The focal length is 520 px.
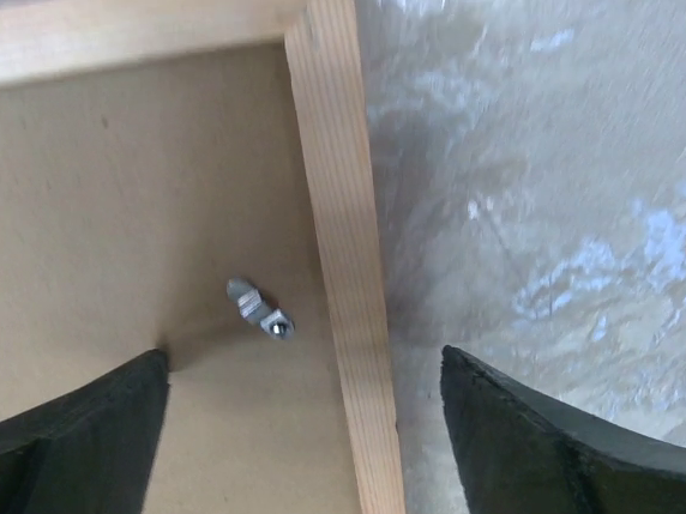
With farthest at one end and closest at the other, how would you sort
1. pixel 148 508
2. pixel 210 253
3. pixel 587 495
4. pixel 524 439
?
pixel 148 508 > pixel 210 253 > pixel 524 439 > pixel 587 495

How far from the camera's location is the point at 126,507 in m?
0.11

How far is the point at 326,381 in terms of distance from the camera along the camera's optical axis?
16.4cm

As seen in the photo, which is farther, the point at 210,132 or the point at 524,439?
the point at 210,132

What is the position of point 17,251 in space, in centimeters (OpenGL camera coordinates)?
(-9.1, 0.2, -14.0)

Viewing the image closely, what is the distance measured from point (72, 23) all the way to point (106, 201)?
1.71 inches

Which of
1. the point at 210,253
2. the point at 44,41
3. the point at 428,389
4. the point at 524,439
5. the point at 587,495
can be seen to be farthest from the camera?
the point at 428,389

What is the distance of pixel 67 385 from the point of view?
0.16m

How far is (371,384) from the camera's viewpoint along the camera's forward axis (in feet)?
0.51

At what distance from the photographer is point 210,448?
17.7 cm

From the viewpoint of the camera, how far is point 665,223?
14.3 cm

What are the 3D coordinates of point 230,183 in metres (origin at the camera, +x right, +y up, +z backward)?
(-0.029, 0.019, -0.133)

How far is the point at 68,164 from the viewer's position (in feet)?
0.42

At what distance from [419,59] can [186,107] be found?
0.182 feet

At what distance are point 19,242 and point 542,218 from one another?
0.14 meters

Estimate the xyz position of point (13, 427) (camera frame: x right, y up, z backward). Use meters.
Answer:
(-0.055, -0.029, -0.083)

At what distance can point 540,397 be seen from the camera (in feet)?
0.35

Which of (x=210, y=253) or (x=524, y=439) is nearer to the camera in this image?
(x=524, y=439)

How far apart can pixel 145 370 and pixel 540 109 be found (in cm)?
11.3

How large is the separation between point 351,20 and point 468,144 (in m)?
0.04

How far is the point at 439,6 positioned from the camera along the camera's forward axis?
0.12m

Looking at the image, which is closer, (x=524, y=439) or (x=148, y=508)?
(x=524, y=439)
